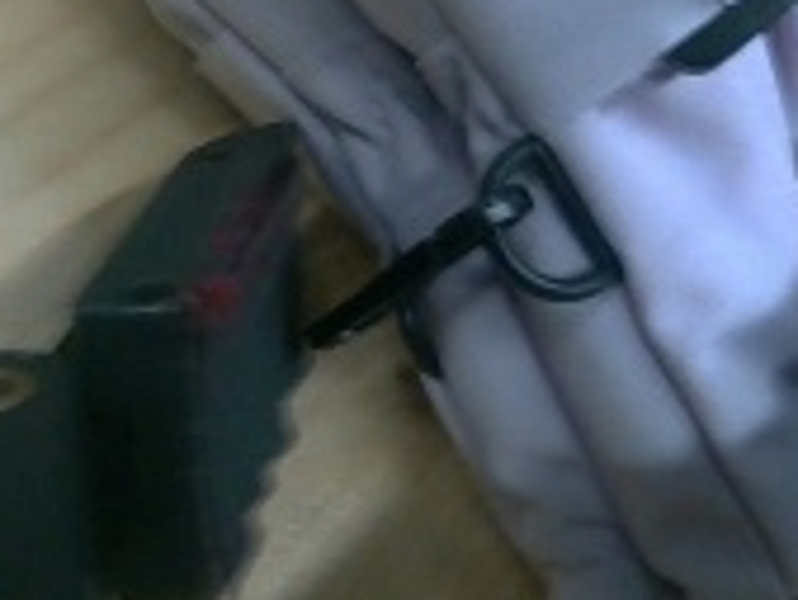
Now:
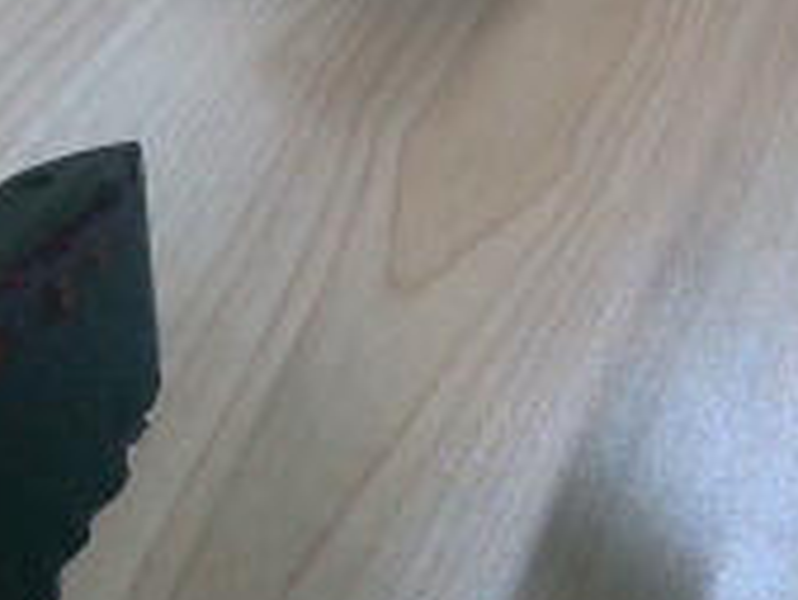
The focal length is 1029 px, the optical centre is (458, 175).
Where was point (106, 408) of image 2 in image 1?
on the gripper
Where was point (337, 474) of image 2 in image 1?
out of view
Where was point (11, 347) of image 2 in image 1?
on the gripper
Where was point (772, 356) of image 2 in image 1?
out of view
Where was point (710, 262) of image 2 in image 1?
out of view
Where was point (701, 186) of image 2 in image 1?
out of view
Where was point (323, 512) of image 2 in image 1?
out of view
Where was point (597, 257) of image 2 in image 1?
out of view
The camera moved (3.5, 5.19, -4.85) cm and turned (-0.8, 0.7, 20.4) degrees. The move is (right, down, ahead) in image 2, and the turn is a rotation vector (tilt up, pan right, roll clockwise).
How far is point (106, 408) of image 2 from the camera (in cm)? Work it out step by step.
Same point in image 1: it moves with the camera, so can't triangulate
Estimated depth ≈ 8.5 cm
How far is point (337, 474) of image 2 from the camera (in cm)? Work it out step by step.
Same point in image 1: out of view, so can't triangulate
Estimated depth ≈ 12.2 cm
